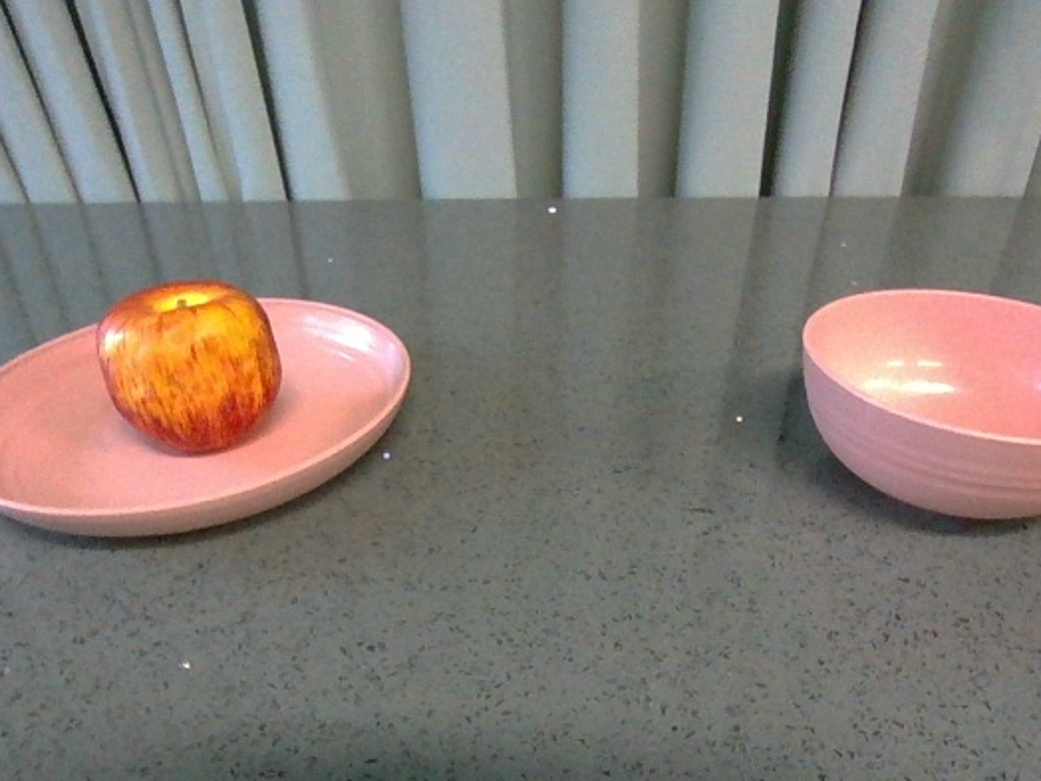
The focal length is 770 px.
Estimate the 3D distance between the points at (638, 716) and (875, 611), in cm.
9.8
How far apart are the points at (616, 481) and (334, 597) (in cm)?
12.9
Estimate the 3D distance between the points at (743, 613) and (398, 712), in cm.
12.2
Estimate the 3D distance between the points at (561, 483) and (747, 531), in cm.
8.0
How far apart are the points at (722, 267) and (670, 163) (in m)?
0.203
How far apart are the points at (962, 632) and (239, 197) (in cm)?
67.6
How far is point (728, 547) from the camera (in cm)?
29.9
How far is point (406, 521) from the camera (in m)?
0.314
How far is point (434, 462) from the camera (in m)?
0.351
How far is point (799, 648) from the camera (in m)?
0.255
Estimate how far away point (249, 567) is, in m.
0.290
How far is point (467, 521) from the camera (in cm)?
31.3
